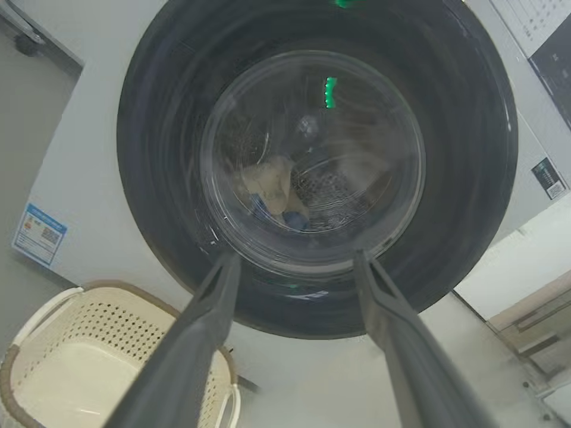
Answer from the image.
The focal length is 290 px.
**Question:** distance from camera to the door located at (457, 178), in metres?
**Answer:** Approx. 0.354 metres.

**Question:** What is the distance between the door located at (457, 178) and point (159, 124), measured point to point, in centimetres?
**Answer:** Approx. 37.0 centimetres.

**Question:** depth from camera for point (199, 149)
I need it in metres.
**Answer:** Approx. 0.390 metres.

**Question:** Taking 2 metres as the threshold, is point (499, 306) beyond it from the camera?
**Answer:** Yes.

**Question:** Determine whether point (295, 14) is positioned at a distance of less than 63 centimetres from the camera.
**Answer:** Yes.

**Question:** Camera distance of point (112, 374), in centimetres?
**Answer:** Approx. 44.2 centimetres.

